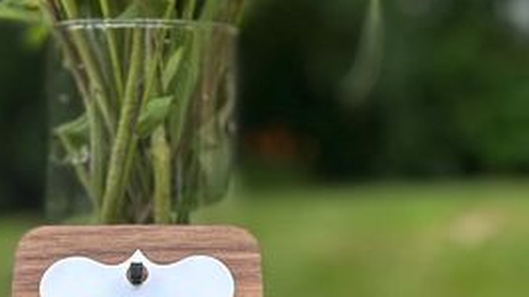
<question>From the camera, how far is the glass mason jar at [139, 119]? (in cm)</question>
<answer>Around 83.8 cm</answer>
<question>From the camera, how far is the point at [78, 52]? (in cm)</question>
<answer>Around 85.6 cm</answer>
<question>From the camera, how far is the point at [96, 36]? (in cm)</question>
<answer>Around 84.8 cm</answer>
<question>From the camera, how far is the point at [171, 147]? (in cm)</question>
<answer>Around 86.1 cm</answer>
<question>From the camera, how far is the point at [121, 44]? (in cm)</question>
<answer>Around 84.6 cm</answer>
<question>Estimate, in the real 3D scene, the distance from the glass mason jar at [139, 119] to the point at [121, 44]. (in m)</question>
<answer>Around 0.033 m</answer>
